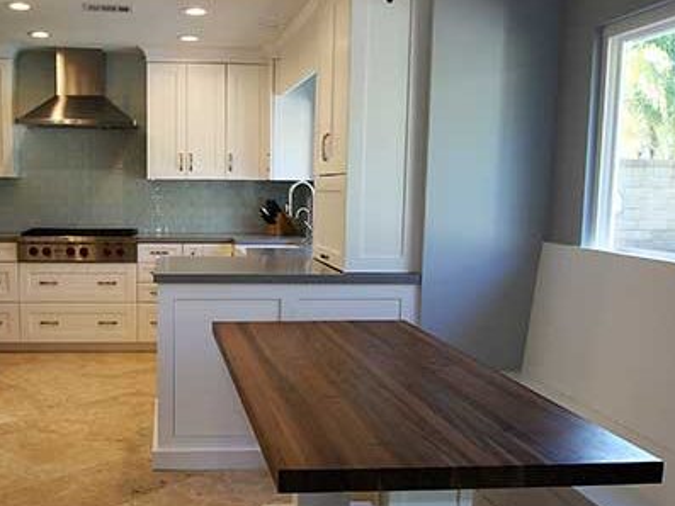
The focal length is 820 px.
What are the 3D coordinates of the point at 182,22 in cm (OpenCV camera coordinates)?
(-105, -153, 546)

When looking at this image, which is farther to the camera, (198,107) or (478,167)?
(198,107)

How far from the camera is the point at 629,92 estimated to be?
11.8 ft

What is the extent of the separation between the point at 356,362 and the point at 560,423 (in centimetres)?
73

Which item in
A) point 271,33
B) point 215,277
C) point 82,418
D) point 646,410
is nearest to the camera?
point 646,410

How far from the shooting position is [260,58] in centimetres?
662

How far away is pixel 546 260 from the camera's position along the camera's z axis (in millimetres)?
3931

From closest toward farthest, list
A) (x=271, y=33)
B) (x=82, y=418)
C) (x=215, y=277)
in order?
1. (x=215, y=277)
2. (x=82, y=418)
3. (x=271, y=33)

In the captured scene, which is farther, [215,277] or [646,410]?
[215,277]

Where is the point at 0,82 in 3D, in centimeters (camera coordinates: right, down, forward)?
(-268, -135, 626)

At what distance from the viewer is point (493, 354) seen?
3981 millimetres

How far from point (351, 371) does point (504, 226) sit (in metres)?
1.79

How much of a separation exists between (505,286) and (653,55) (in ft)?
3.81

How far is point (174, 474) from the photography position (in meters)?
3.69

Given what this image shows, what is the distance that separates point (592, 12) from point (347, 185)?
4.13 ft

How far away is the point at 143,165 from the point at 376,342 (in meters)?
4.47

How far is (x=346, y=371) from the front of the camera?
7.82 feet

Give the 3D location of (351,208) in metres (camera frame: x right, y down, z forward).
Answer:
(0.05, -0.20, 3.88)

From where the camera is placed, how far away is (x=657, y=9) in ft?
10.8

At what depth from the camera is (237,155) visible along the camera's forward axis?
21.8 ft

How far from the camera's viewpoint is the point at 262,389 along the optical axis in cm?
211

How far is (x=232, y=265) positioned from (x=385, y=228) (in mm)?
776

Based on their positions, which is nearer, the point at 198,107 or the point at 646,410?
the point at 646,410
